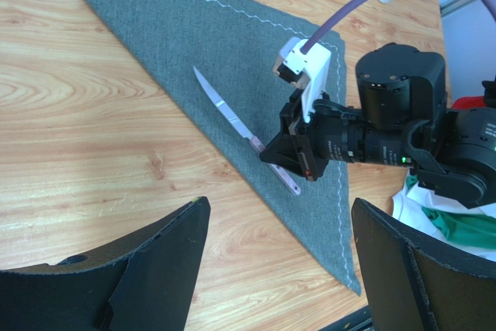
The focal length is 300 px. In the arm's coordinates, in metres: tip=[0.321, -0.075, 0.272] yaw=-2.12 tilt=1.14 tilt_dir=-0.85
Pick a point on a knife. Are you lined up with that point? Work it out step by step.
Knife: at (219, 102)
Where the gripper would land if it went straight down: (164, 212)
Offset right in the image ≈ 0.060 m
Offset up in the image ≈ 0.154 m
Image right, in the arm's axes = (cos(yaw), sin(yaw)) = (cos(-2.12), sin(-2.12)) = (-0.522, -0.853)
Image up, in the arm's axes = (-sin(yaw), cos(yaw)) = (0.853, -0.522)
Move = offset right × image right + offset up × image up = 0.060 × (-0.522, -0.853) + 0.154 × (0.853, -0.522) = (0.100, -0.132) m
Target = tip + move = (0.321, -0.075) + (0.100, -0.132) = (0.421, -0.207) m
Length of the move = √(0.100² + (-0.132)²) = 0.166 m
Lined up (within 0.02 m)? 0.166 ≥ 0.02, so no
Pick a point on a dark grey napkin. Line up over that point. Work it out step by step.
Dark grey napkin: at (223, 36)
Where the gripper would land if it went straight down: (164, 212)
Offset right in the image ≈ 0.060 m
Offset up in the image ≈ 0.256 m
Image right, in the arm's axes = (cos(yaw), sin(yaw)) = (cos(-2.12), sin(-2.12)) = (-0.522, -0.853)
Image up, in the arm's axes = (-sin(yaw), cos(yaw)) = (0.853, -0.522)
Move = offset right × image right + offset up × image up = 0.060 × (-0.522, -0.853) + 0.256 × (0.853, -0.522) = (0.187, -0.185) m
Target = tip + move = (0.321, -0.075) + (0.187, -0.185) = (0.508, -0.260) m
Length of the move = √(0.187² + (-0.185)²) = 0.263 m
Lined up already (within 0.02 m)? 0.263 ≥ 0.02, so no
